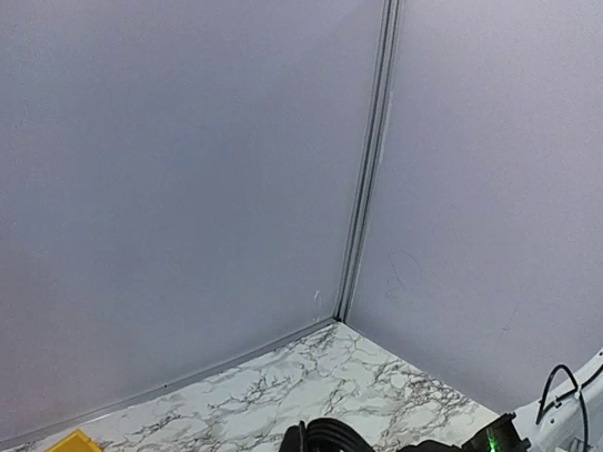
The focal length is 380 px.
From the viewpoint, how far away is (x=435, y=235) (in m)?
0.84

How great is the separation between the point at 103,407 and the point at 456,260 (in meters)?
0.82

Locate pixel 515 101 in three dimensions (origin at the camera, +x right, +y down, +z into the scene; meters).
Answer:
(0.439, -0.262, 0.659)

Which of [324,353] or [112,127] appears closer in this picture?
[112,127]

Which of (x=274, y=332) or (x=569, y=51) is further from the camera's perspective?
(x=274, y=332)

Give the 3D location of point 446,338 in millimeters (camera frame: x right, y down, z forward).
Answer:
(358, 273, 845)

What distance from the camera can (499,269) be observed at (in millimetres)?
736

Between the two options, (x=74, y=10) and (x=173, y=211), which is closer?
(x=74, y=10)

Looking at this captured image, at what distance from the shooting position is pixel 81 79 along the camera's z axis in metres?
0.44

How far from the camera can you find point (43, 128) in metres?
0.42

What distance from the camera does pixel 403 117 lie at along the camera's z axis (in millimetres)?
863

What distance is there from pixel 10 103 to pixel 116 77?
0.521 ft

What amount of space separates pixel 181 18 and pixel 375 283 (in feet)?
2.58

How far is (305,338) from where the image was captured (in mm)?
930

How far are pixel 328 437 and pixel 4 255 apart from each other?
1.829ft

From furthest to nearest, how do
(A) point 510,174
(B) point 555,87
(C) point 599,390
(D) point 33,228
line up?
1. (A) point 510,174
2. (B) point 555,87
3. (D) point 33,228
4. (C) point 599,390

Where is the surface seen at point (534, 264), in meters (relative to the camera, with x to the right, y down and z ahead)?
(0.486, 0.075, 0.674)

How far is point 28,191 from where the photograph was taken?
16.99 inches

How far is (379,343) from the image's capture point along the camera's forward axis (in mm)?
1004

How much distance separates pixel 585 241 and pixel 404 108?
0.51 metres

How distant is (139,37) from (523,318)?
2.937 ft

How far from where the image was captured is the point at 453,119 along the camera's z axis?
0.77 metres

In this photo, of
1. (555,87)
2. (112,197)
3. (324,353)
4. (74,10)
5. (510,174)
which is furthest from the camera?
(324,353)
